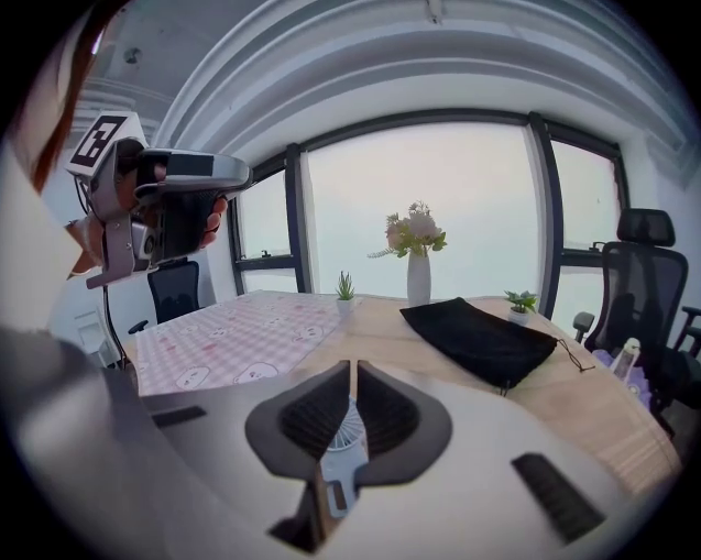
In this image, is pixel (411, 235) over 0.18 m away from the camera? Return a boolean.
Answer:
True
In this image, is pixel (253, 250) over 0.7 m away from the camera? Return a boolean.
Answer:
True
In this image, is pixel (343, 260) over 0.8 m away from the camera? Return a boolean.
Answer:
True
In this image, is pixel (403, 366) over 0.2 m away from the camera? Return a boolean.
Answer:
True
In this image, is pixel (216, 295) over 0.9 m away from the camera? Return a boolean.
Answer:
True
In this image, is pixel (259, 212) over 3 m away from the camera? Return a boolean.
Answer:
False
